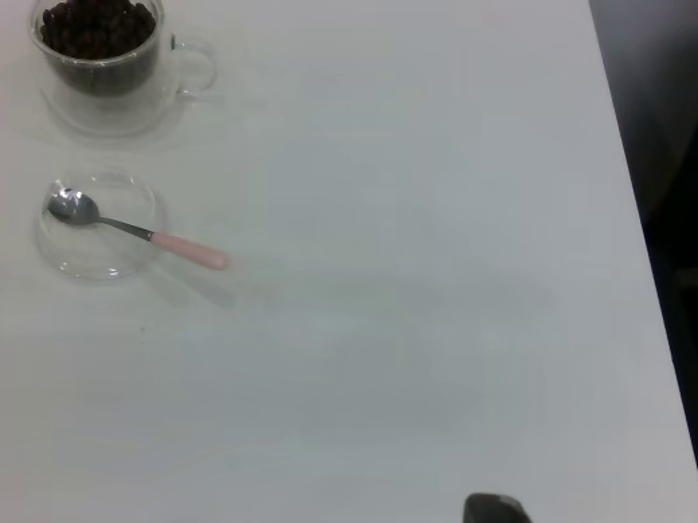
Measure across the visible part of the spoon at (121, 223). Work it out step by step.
Physical size: about 12.8 cm
Edges: (49, 199), (227, 259)
Apparent size = sqrt((227 - 49)^2 + (259 - 199)^2) = 188 px
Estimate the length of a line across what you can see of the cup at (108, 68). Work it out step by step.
Physical size: about 13.6 cm
Edges: (32, 68), (216, 68)
Apparent size = 216 - 32 = 184 px
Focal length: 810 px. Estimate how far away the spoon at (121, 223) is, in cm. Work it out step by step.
Distance = focal length * physical size / apparent size = 810 * 12.8 / 188 = 55.1 cm
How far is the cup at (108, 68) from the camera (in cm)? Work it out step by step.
Distance = focal length * physical size / apparent size = 810 * 13.6 / 184 = 59.9 cm
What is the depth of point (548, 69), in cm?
64.5
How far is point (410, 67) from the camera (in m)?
0.638
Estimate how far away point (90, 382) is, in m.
0.497
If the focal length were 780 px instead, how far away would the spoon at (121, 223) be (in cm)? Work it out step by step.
Distance = focal length * physical size / apparent size = 780 * 12.8 / 188 = 53.1 cm
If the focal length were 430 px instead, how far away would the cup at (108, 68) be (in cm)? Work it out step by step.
Distance = focal length * physical size / apparent size = 430 * 13.6 / 184 = 31.8 cm
